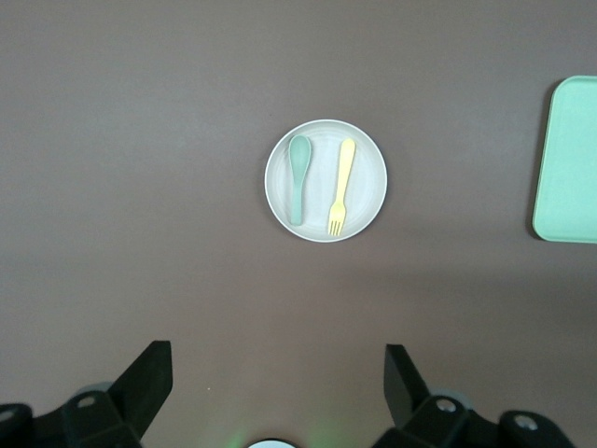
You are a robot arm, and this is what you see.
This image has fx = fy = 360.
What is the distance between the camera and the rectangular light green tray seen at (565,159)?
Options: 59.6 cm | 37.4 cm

59.6 cm

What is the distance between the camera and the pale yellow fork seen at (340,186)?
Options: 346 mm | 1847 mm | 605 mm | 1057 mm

605 mm

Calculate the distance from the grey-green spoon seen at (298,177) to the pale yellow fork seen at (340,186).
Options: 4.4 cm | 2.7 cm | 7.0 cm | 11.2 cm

7.0 cm

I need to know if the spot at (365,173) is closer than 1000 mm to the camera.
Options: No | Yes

Yes

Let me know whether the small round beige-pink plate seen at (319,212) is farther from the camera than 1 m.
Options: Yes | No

No

